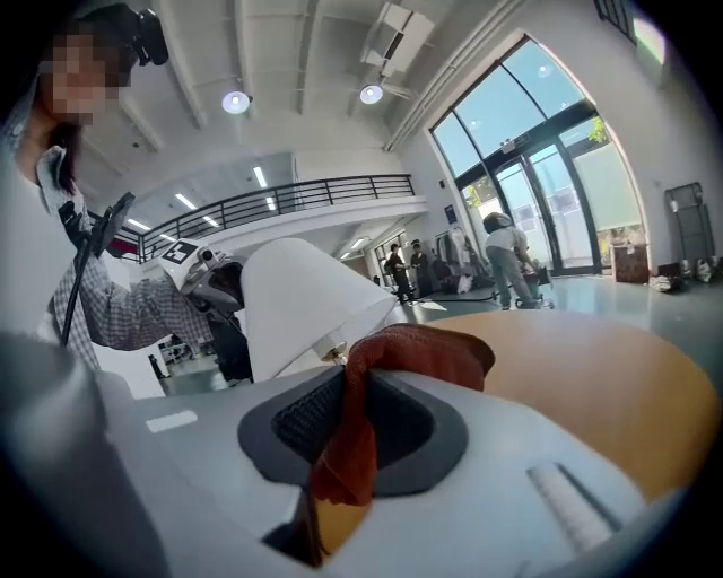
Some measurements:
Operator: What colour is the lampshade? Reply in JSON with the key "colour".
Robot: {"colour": "white"}
Operator: Tell which is farther away: pixel x=228, y=361 or the cloth located at x=406, y=350.
Robot: Pixel x=228, y=361, by depth.
Operator: Judging from the image, how far is pixel x=319, y=384 from pixel x=400, y=168?
Robot: About 17.4 ft, straight-line.
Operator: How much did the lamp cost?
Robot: I can't tell the lamp's price from a photo.
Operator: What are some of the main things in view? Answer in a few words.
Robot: Lampshade, cloth, round table, people, railing, glass doors
